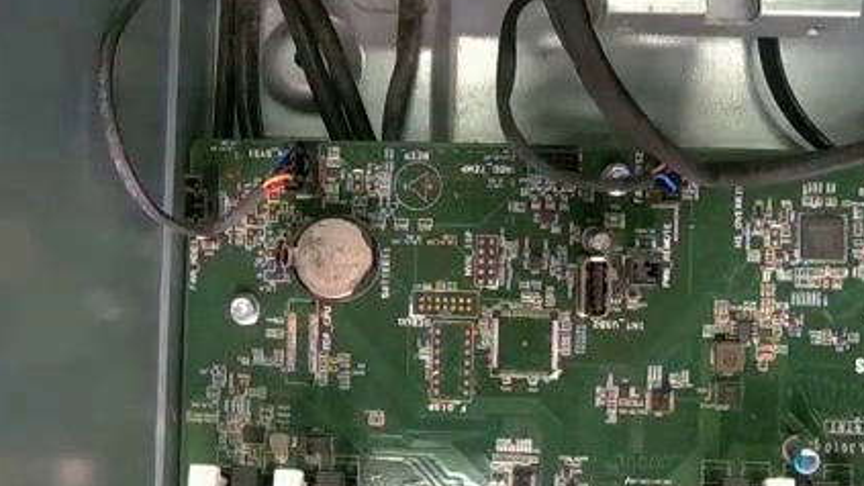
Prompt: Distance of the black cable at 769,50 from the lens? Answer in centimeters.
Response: The depth of the black cable at 769,50 is 20.8 centimetres.

